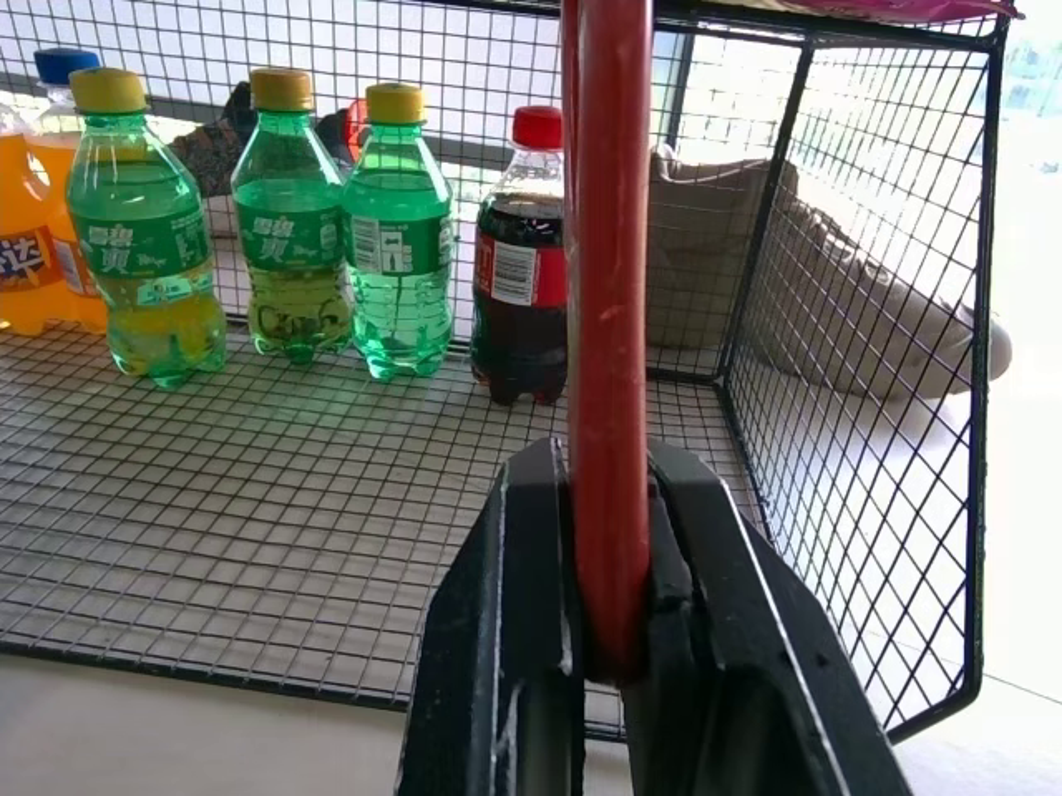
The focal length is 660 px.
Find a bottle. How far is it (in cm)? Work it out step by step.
Pixel: (135, 206)
Opposite edges: (95, 68), (185, 379)
Size in the image = sqrt((185 - 95)^2 + (379 - 68)^2) = 324 px
Real size: about 15.7 cm
Depth = focal length * real size / size in the image = 660 * 15.7 / 324 = 32.0 cm
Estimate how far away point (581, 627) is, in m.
0.060
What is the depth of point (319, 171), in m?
0.352
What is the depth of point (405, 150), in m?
0.334
